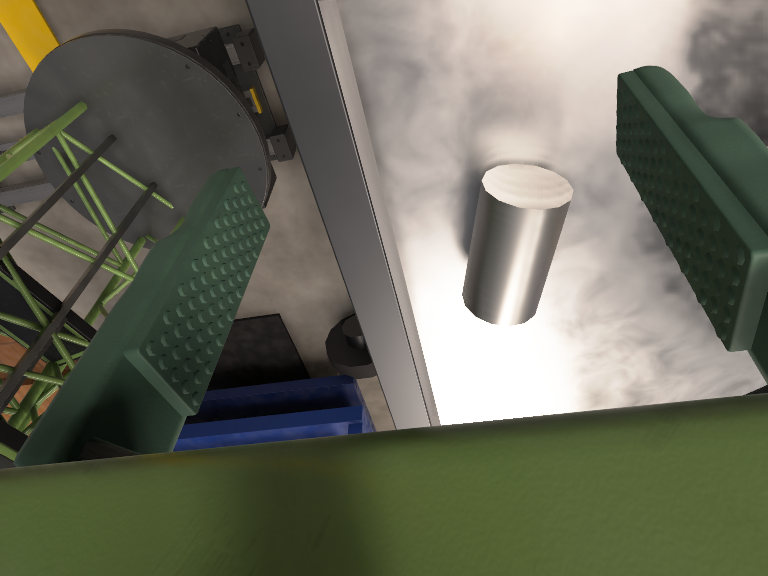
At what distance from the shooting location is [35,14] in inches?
43.87

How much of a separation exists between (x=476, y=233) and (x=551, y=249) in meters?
0.060

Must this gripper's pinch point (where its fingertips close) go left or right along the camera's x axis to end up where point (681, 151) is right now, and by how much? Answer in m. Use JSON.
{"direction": "right", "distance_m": 0.044}

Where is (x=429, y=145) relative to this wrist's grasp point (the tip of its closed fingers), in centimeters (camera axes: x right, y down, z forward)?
(2.6, -7.9, 26.9)

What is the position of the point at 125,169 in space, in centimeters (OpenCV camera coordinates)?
(-55.1, -25.3, 108.2)

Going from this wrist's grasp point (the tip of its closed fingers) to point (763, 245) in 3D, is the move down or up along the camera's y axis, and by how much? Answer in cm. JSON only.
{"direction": "down", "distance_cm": 3.0}

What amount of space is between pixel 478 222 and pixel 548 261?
65mm

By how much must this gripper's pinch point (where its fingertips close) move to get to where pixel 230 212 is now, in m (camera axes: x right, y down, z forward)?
(-0.052, 0.016, -0.005)

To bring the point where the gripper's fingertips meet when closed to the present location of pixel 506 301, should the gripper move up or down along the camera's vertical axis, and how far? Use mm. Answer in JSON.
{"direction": "down", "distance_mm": 47}

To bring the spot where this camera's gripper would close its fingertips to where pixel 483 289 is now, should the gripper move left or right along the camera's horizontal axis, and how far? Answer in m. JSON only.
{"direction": "right", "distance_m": 0.074}

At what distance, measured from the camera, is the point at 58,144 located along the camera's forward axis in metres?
1.048

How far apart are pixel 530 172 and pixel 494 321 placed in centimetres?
12.9

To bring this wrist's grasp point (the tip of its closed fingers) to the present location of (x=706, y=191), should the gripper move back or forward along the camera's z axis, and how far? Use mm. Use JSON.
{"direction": "back", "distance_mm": 58}

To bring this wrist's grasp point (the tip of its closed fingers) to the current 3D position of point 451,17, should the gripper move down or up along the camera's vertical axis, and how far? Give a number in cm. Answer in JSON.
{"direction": "up", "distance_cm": 15.0}

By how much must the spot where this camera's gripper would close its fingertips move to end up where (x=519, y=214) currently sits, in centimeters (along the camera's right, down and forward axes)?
(8.9, -1.8, 23.0)

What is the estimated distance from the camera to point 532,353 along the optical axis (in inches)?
22.51

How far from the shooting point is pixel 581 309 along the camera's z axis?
0.525 meters

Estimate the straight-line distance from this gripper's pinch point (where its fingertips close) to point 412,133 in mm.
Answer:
277

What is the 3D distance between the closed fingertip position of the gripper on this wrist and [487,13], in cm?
26.2

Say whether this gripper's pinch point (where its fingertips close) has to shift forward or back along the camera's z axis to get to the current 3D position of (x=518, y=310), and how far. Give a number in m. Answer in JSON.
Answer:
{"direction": "forward", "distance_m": 0.294}
